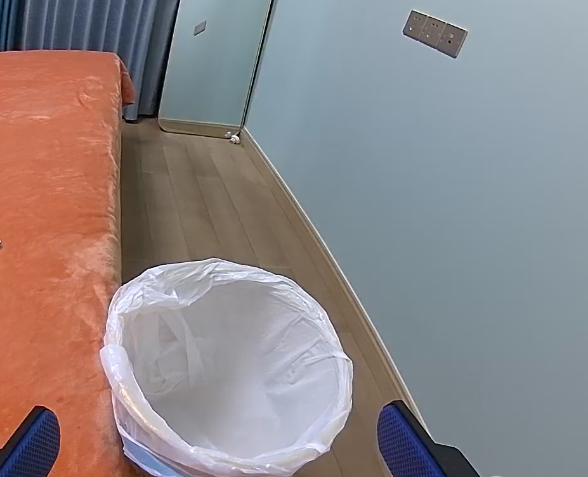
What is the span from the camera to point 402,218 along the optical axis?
3.747ft

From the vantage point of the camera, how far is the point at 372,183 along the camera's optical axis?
127.4 centimetres

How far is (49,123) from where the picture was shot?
702mm

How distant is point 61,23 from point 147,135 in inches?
31.55

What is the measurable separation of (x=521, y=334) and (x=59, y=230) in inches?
35.73

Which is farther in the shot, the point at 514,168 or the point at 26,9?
the point at 26,9

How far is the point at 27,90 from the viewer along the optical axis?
0.839 m

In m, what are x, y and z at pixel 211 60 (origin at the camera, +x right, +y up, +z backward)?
(-0.412, 1.009, -2.013)

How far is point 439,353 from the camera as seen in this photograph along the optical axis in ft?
3.171

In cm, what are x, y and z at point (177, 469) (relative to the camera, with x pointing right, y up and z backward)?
(-8.6, -17.9, -25.9)

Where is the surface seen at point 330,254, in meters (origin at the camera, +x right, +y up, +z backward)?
(0.133, -0.056, -1.447)

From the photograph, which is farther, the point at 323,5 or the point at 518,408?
the point at 323,5

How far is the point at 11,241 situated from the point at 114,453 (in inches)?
12.11

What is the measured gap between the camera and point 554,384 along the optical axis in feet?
2.178

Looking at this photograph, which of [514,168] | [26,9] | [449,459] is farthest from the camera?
[26,9]

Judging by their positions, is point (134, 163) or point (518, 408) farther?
point (134, 163)

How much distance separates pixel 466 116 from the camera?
0.935 meters

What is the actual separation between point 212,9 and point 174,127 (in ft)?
2.354

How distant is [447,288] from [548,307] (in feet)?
0.994

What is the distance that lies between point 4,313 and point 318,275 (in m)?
1.185

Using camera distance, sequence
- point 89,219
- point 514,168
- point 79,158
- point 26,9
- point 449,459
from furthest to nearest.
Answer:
point 26,9 → point 514,168 → point 79,158 → point 89,219 → point 449,459

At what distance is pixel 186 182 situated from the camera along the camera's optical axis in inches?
65.08

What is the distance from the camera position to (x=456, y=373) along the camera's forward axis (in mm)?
910
